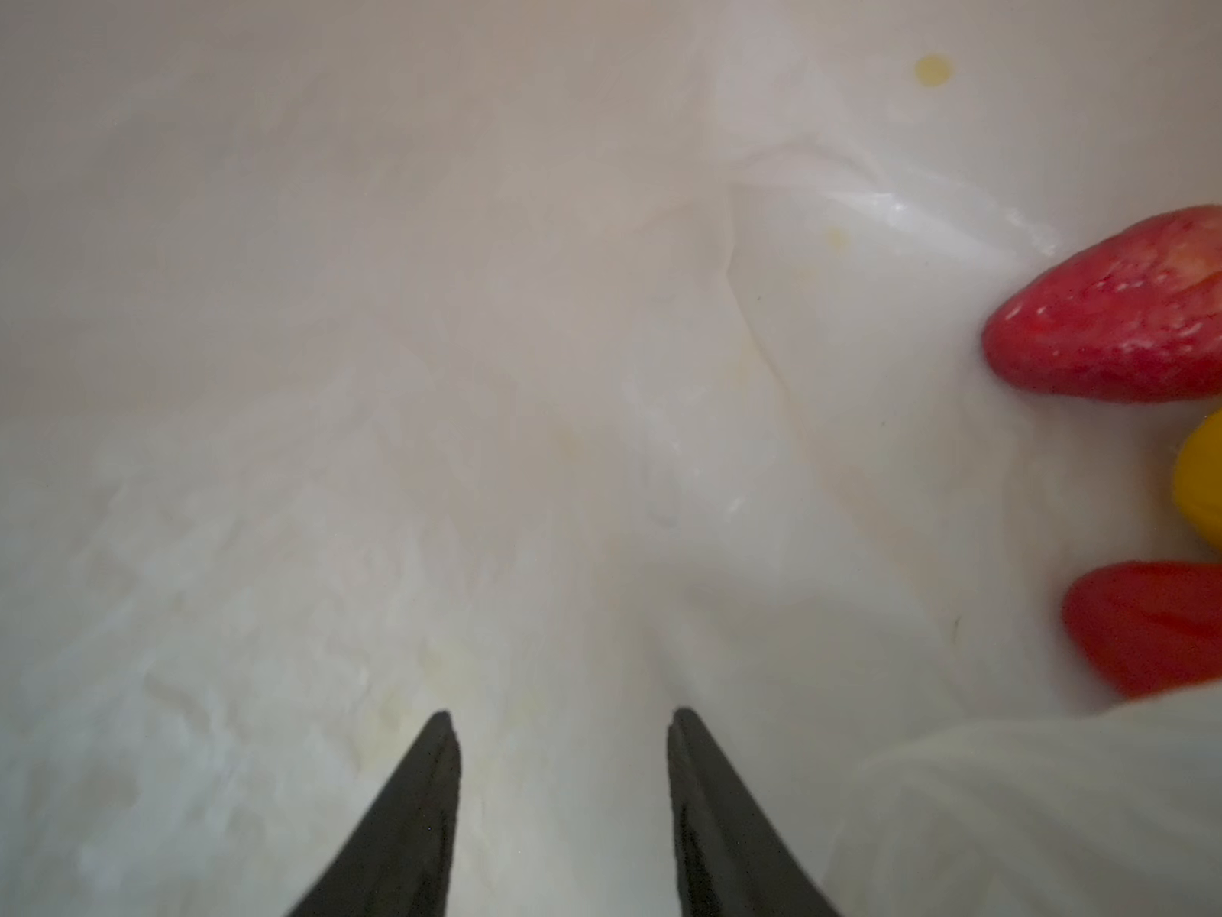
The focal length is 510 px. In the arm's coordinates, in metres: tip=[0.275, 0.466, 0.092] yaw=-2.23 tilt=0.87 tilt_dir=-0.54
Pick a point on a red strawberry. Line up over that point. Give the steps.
Red strawberry: at (1150, 319)
Spot straight below the gripper: (590, 712)
Error right in the picture ~ 0.159 m
Error up in the picture ~ 0.093 m
Picture right, in the arm's axes = (cos(yaw), sin(yaw)) = (cos(-2.23), sin(-2.23)) = (-0.612, -0.790)
Picture up, in the arm's axes = (-sin(yaw), cos(yaw)) = (0.790, -0.612)
Move = error right * picture right + error up * picture up = 0.159 * (-0.612, -0.790) + 0.093 * (0.790, -0.612) = (-0.024, -0.183) m
New position = tip + move = (0.275, 0.466) + (-0.024, -0.183) = (0.251, 0.283) m
Distance to move = sqrt((-0.024)**2 + (-0.183)**2) = 0.185 m
Lined up already (within 0.02 m)? 0.185 >= 0.02, so no
